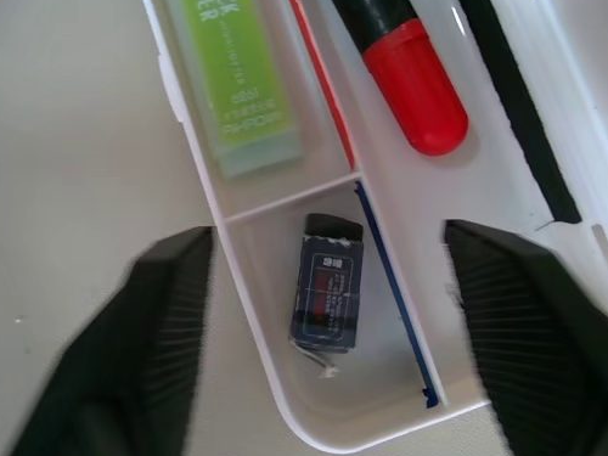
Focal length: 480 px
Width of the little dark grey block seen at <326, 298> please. Around 1.6 cm.
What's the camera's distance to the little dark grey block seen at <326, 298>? Around 12.7 cm.
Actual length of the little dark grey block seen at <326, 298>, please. Around 3.6 cm.
